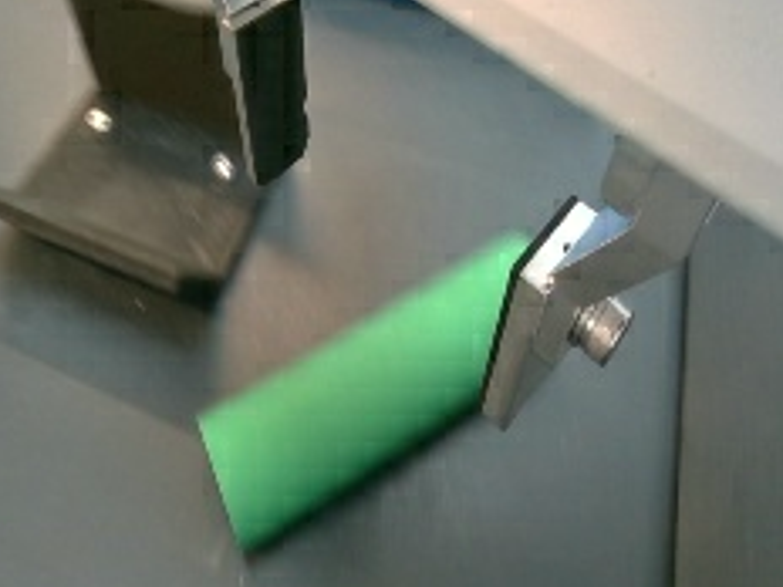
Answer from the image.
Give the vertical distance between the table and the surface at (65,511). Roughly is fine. 0 cm
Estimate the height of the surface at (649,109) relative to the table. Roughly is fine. 16 cm
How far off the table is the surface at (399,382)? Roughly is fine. 3 cm
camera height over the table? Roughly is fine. 20 cm
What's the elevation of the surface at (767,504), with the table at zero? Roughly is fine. 3 cm
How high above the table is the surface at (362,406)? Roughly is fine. 3 cm
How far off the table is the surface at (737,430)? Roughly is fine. 2 cm
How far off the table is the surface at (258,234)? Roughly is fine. 0 cm
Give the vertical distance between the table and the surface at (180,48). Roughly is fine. 4 cm
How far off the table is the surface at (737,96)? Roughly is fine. 16 cm
